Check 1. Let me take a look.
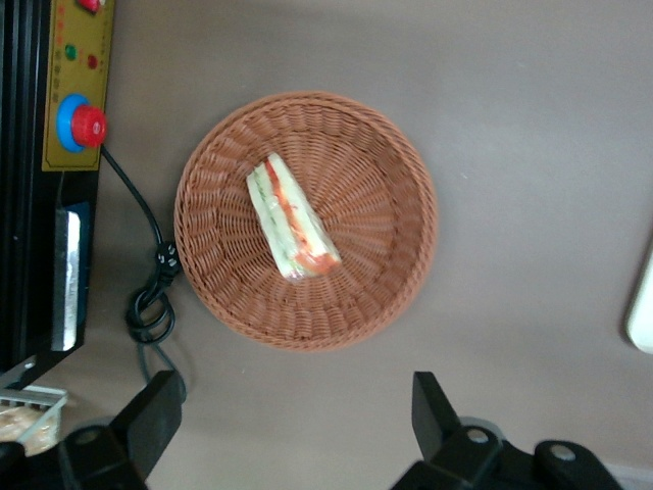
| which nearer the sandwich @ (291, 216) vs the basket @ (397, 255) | sandwich |
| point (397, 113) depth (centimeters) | 47.1 |
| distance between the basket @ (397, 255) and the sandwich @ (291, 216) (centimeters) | 15.3 |
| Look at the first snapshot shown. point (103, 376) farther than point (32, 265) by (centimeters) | 15.8 |
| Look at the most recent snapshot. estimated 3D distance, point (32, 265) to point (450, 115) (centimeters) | 47.5 |
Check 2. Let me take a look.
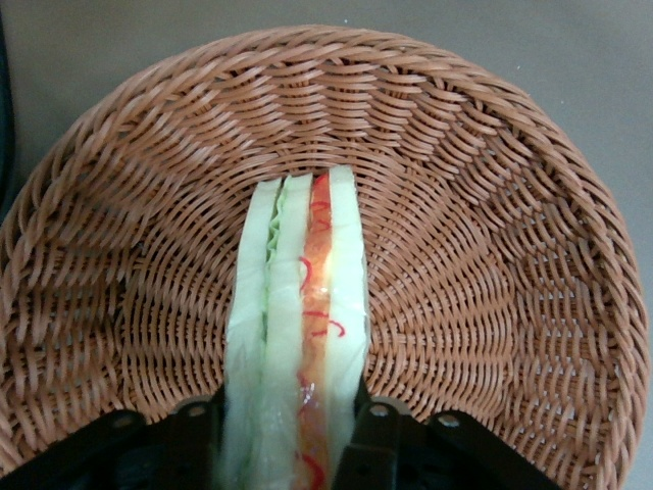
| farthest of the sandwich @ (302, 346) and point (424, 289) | point (424, 289) |
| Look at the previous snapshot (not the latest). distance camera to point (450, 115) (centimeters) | 47.2 |
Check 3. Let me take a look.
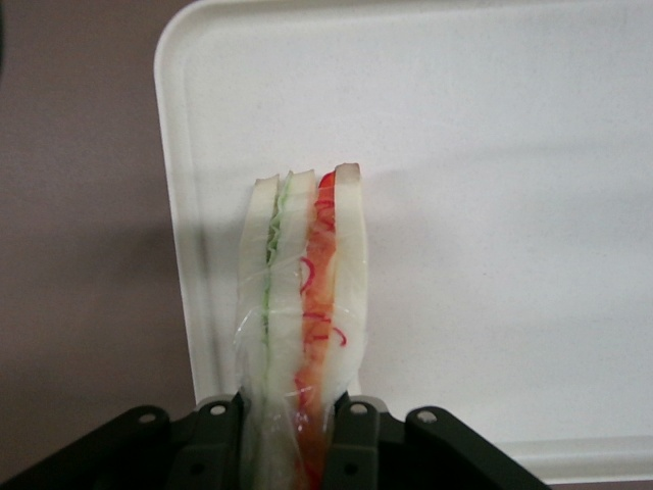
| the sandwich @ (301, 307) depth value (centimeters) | 12.4 |
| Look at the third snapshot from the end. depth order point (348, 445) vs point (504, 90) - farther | point (348, 445) |
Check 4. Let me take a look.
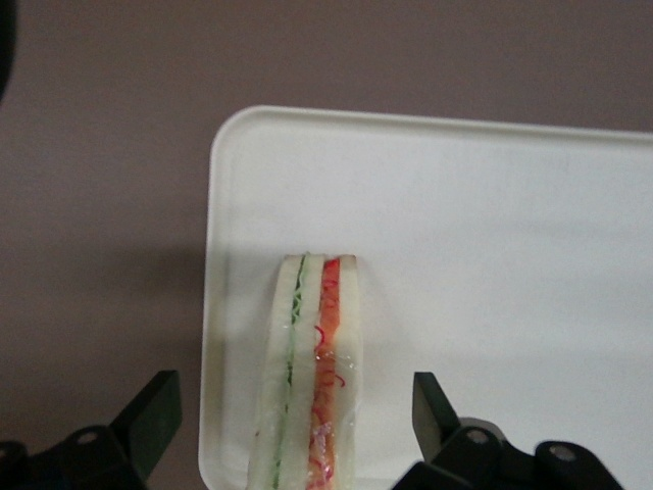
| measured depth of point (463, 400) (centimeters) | 27.3 |
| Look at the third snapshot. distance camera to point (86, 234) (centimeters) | 21.8 |
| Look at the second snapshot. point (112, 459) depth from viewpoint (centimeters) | 10.2 |
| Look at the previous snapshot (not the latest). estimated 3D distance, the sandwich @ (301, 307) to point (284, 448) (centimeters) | 4.0 |
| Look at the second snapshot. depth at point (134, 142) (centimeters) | 17.2 |
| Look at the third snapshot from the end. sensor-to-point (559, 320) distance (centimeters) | 20.1 |
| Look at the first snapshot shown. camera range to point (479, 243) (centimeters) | 50.6 |
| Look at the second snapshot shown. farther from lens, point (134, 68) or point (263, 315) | point (134, 68) |
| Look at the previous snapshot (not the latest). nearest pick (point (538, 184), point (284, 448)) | point (284, 448) |
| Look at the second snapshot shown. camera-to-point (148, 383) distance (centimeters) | 20.7 |
